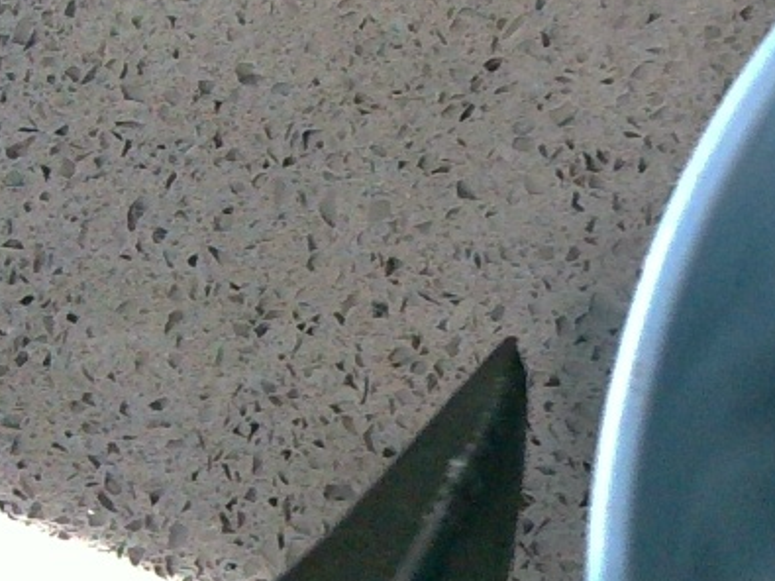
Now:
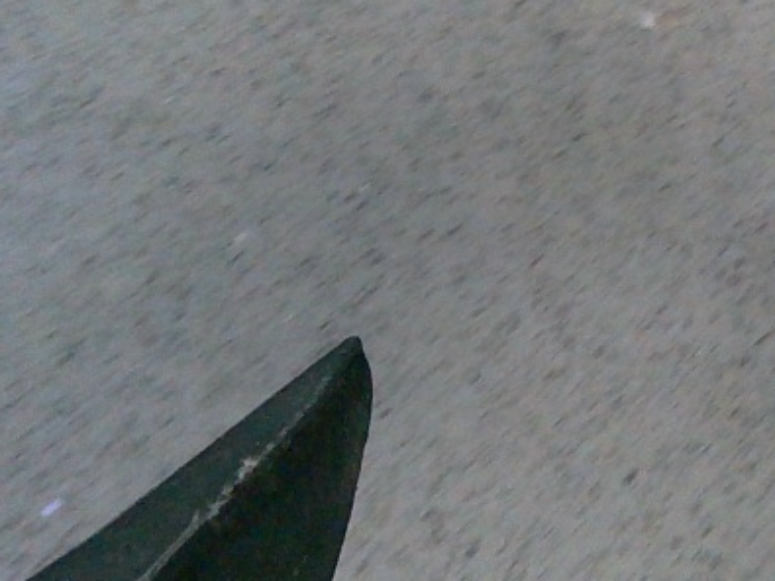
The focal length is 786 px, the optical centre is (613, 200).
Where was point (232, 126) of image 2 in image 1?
out of view
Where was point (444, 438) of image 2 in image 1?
out of view
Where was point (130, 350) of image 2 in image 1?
out of view
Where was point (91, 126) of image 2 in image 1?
out of view
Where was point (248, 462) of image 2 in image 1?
on the gripper
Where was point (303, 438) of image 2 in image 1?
on the gripper
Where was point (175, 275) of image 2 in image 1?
out of view
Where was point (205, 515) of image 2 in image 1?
on the gripper
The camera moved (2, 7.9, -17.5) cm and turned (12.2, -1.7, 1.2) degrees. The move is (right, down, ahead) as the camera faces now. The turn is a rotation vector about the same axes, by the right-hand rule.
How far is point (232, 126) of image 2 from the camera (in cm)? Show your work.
In image 1: out of view, so can't triangulate
Depth by eye: about 27.9 cm
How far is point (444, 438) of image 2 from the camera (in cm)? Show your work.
In image 1: out of view, so can't triangulate
Depth by eye: about 23.8 cm
